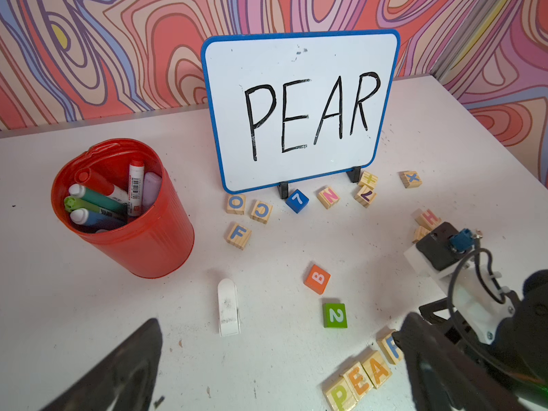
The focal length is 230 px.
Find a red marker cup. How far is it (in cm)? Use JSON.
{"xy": [141, 228], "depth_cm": 22.1}
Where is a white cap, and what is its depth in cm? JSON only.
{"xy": [227, 307], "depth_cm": 29.1}
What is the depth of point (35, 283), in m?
0.311
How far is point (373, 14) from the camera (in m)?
0.535
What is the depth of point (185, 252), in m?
0.334
